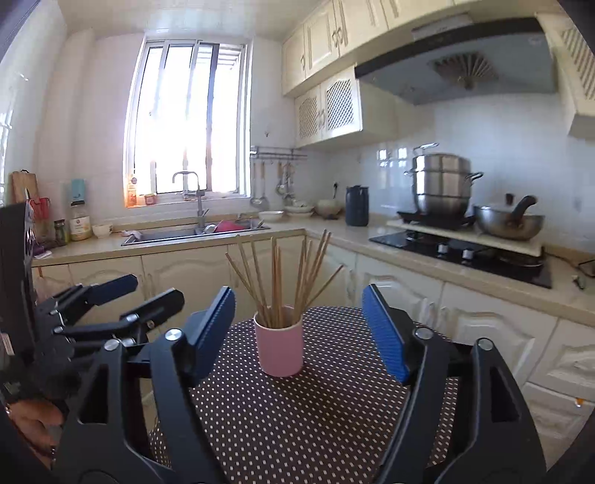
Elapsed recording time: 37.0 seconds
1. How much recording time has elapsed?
37.0 seconds
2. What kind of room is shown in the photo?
The photo shows a kitchen.
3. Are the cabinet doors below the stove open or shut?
The cabinet doors below the stove are shut.
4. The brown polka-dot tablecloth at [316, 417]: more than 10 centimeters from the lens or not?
yes
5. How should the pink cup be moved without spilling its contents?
Grip its sides and keep it upright.
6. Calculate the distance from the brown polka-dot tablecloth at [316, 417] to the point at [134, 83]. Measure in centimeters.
197
